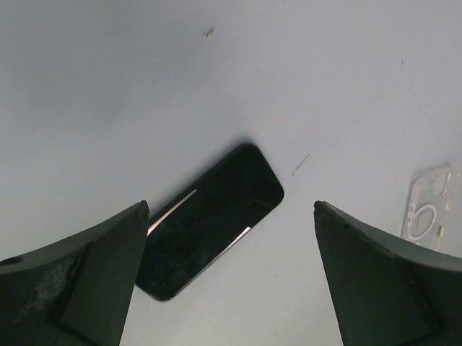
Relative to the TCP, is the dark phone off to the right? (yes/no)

No.

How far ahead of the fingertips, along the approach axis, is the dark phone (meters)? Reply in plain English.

0.038 meters along the approach axis.

